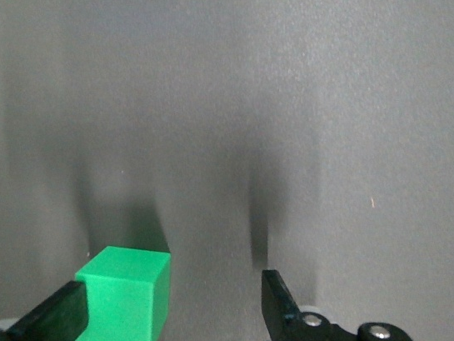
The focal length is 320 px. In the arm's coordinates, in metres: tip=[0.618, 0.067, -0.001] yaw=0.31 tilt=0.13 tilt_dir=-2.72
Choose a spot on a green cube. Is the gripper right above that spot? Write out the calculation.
Green cube: at (126, 300)
Spot straight below the gripper: (174, 294)
Error right in the image ~ -0.016 m
Error up in the image ~ 0.010 m
Image right, in the arm's axes = (cos(yaw), sin(yaw)) = (cos(0.31), sin(0.31)) = (0.952, 0.305)
Image up, in the arm's axes = (-sin(yaw), cos(yaw)) = (-0.305, 0.952)
Move = error right * image right + error up * image up = -0.016 * (0.952, 0.305) + 0.010 * (-0.305, 0.952) = (-0.018, 0.005) m
New position = tip + move = (0.618, 0.067) + (-0.018, 0.005) = (0.600, 0.072) m
Length of the move = sqrt((-0.018)**2 + 0.005**2) = 0.019 m
Lined up (within 0.02 m)? 0.019 < 0.02, so yes
